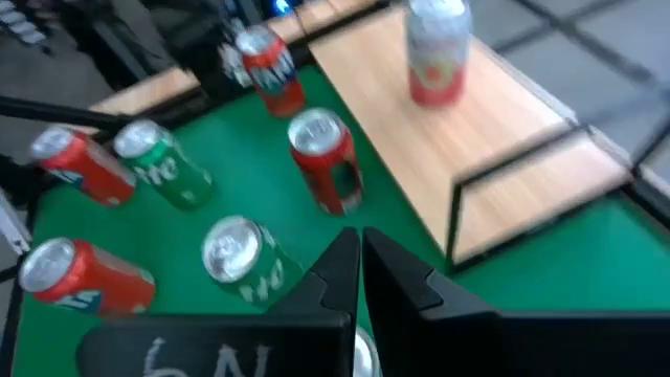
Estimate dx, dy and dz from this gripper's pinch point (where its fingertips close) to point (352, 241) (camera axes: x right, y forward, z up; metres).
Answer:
(-0.006, -0.017, 0.004)

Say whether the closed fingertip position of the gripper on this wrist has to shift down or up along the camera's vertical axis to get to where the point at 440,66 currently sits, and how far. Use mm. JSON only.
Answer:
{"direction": "up", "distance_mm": 141}

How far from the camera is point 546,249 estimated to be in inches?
13.44

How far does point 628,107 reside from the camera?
1.29 m

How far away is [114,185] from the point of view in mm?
488

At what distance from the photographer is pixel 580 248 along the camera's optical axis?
334mm

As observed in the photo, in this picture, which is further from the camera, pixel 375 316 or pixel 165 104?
pixel 165 104

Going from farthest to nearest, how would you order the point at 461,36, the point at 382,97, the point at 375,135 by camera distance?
the point at 382,97 > the point at 375,135 > the point at 461,36

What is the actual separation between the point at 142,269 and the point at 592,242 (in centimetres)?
50.0

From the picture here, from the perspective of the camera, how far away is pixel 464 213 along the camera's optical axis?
33.4 cm

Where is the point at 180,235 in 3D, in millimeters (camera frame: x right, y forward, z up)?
(-207, 458, -66)

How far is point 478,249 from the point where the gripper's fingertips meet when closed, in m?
0.24

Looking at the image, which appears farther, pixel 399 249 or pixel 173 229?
pixel 173 229

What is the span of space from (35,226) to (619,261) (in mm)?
778

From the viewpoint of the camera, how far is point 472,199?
13.37 inches

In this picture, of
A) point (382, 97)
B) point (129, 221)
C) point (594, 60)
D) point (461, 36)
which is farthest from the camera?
point (594, 60)

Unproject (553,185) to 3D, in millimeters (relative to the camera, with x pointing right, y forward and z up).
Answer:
(213, 328, 0)

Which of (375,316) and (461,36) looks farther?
(461,36)

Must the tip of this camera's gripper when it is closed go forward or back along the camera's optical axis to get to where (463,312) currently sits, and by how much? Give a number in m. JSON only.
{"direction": "back", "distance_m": 0.051}

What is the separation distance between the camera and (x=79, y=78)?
253.9 cm

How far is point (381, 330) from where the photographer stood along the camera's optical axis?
8.3cm

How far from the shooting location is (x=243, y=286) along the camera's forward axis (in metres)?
0.28

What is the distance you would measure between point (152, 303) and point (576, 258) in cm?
47.1

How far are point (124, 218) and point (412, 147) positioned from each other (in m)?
0.42

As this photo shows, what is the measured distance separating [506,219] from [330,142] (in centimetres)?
18.2

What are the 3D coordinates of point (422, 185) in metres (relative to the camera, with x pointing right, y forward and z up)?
(0.094, 0.362, 0.000)

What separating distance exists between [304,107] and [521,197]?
334 mm
